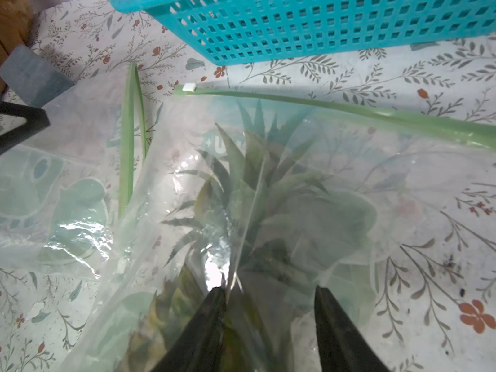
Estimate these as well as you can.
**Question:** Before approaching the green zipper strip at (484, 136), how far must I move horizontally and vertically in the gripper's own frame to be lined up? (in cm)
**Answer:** 15.8 cm to the right and 4.7 cm up

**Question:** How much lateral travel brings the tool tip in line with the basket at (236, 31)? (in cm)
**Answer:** 3.5 cm to the left

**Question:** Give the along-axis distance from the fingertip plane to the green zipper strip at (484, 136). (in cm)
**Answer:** 9.1 cm

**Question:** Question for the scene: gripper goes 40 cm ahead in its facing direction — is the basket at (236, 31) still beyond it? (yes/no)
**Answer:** no

